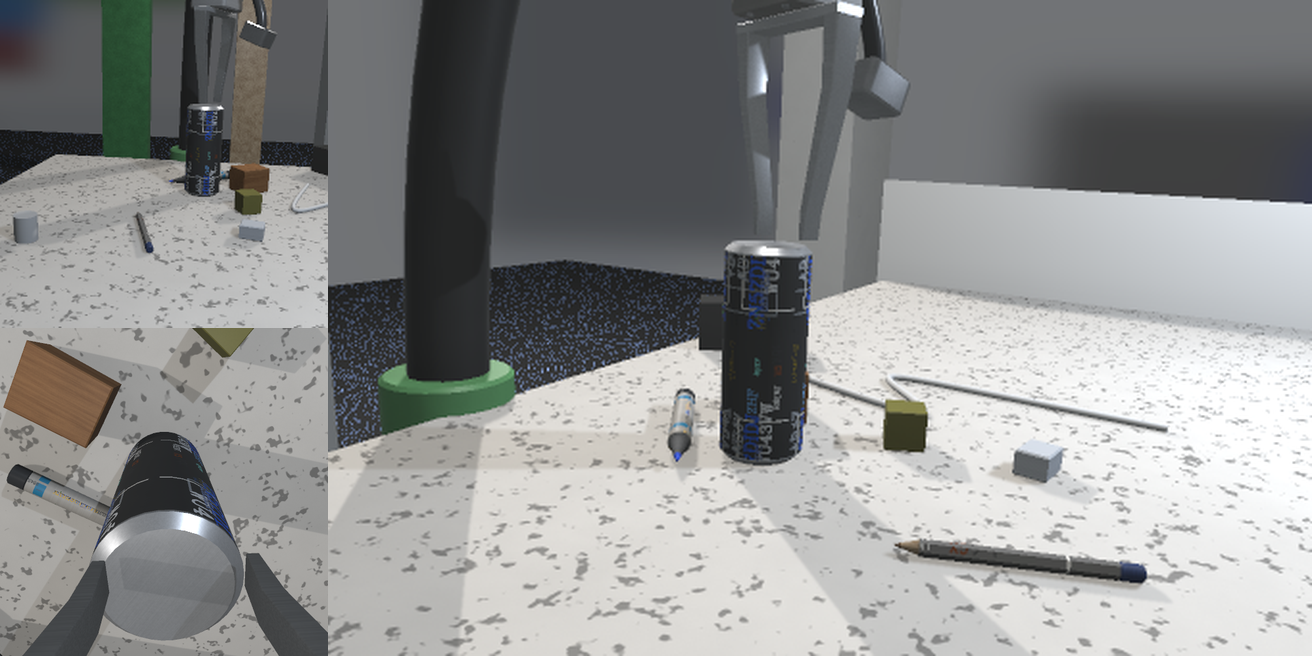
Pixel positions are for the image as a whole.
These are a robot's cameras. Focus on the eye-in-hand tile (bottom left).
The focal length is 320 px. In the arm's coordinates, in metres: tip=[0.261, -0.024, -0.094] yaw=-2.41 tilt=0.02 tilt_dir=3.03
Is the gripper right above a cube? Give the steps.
Cube: at (225, 331)
Where the gripper would land: (176, 565)
Gap right in the image ≈ 0.035 m
Gap up in the image ≈ 0.075 m
Image right, in the arm's axes = (cos(yaw), sin(yaw)) = (cos(-2.41), sin(-2.41)) = (-0.744, -0.668)
Image up, in the arm's axes = (-sin(yaw), cos(yaw)) = (0.668, -0.744)
Move = gap right × image right + gap up × image up = 0.035 × (-0.744, -0.668) + 0.075 × (0.668, -0.744) = (0.024, -0.079) m
Goal = tip + move = (0.261, -0.024) + (0.024, -0.079) = (0.285, -0.103) m
Distance to move = √(0.024² + (-0.079)²) = 0.083 m
Lined up (within 0.02 m)? 0.083 ≥ 0.02, so no
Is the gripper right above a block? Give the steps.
Block: at (61, 393)
Where the gripper would land: (176, 565)
Gap right in the image ≈ -0.056 m
Gap up in the image ≈ 0.047 m
Image right, in the arm's axes = (cos(yaw), sin(yaw)) = (cos(-2.41), sin(-2.41)) = (-0.744, -0.668)
Image up, in the arm's axes = (-sin(yaw), cos(yaw)) = (0.668, -0.744)
Move = gap right × image right + gap up × image up = -0.056 × (-0.744, -0.668) + 0.047 × (0.668, -0.744) = (0.073, 0.002) m
Goal = tip + move = (0.261, -0.024) + (0.073, 0.002) = (0.334, -0.022) m
Distance to move = √(0.073² + 0.002²) = 0.073 m
Lined up (within 0.02 m)? 0.073 ≥ 0.02, so no
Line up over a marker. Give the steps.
Marker: at (57, 494)
Where the gripper would land: (176, 565)
Gap right in the image ≈ -0.077 m
Gap up in the image ≈ -0.021 m, after correcting for the viewing angle (in raw pixels, the point is above the landing spot)
Image right, in the arm's axes = (cos(yaw), sin(yaw)) = (cos(-2.41), sin(-2.41)) = (-0.744, -0.668)
Image up, in the arm's axes = (-sin(yaw), cos(yaw)) = (0.668, -0.744)
Move = gap right × image right + gap up × image up = -0.077 × (-0.744, -0.668) + (-0.021) × (0.668, -0.744) = (0.043, 0.067) m
Goal = tip + move = (0.261, -0.024) + (0.043, 0.067) = (0.304, 0.043) m
Distance to move = √(0.043² + 0.067²) = 0.080 m
Already lined up (within 0.02 m)? 0.080 ≥ 0.02, so no
